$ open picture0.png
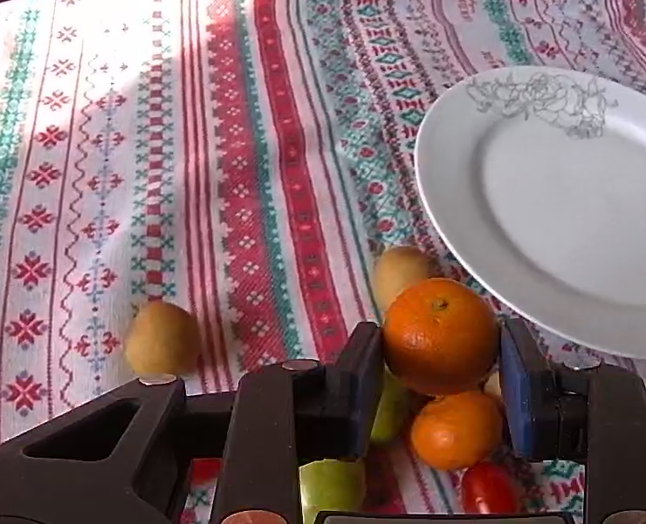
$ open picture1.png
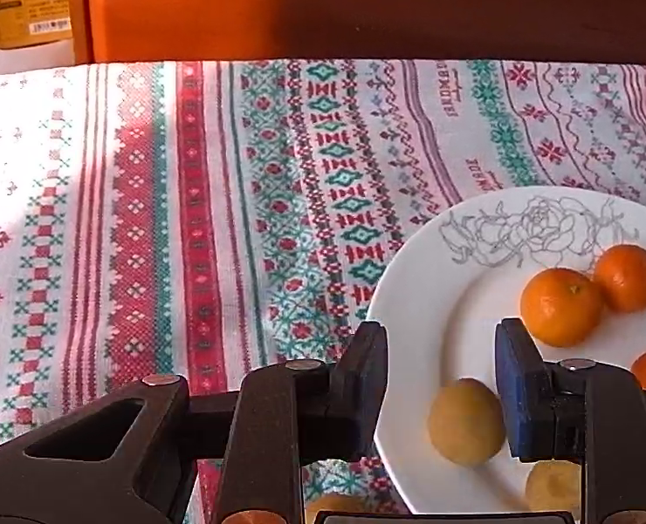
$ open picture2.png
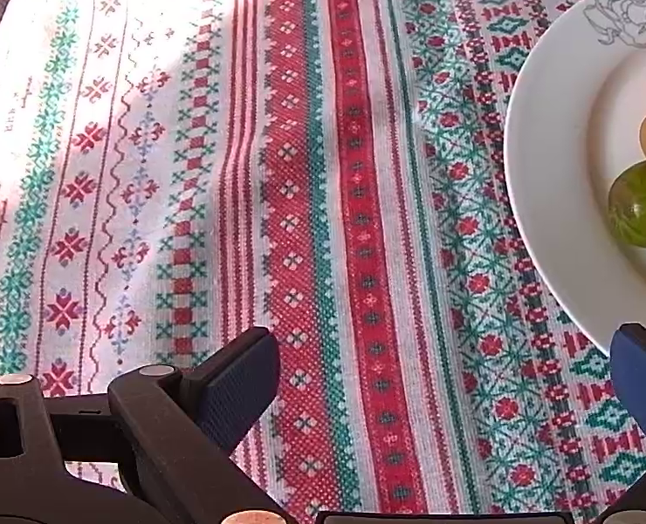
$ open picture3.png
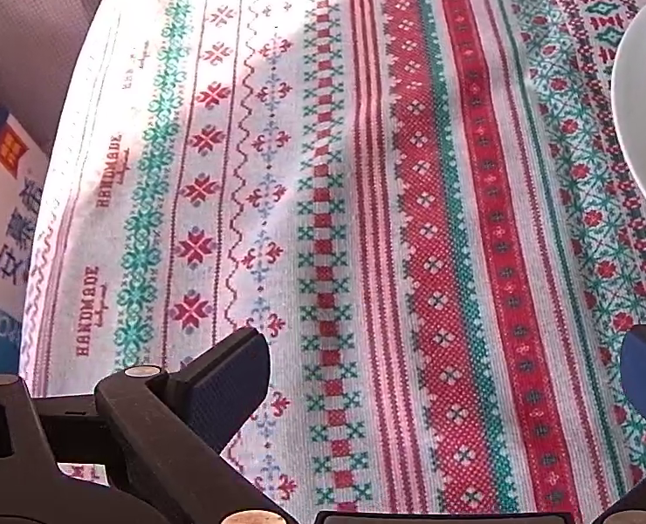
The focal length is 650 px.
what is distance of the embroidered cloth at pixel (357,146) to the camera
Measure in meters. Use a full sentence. The camera sees the embroidered cloth at pixel (357,146) at a depth of 0.274 m.
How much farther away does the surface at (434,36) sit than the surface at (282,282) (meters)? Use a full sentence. Seen from the camera, the surface at (434,36) lies further off than the surface at (282,282) by about 0.045 m.
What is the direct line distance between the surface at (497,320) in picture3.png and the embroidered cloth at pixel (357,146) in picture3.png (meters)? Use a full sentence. Taking depth into account, the surface at (497,320) in picture3.png and the embroidered cloth at pixel (357,146) in picture3.png are 0.096 m apart.
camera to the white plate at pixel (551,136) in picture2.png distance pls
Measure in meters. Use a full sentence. From where the picture was taken, the white plate at pixel (551,136) in picture2.png is about 0.220 m away.
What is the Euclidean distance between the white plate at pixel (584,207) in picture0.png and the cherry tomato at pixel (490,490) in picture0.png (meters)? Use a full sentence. Measured in 3D, the distance from the white plate at pixel (584,207) in picture0.png to the cherry tomato at pixel (490,490) in picture0.png is 0.169 m.
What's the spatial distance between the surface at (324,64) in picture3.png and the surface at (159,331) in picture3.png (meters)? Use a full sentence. Measured in 3D, the distance from the surface at (324,64) in picture3.png to the surface at (159,331) in picture3.png is 0.148 m.
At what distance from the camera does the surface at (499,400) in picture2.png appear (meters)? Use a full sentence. The surface at (499,400) in picture2.png sits 0.200 m from the camera.
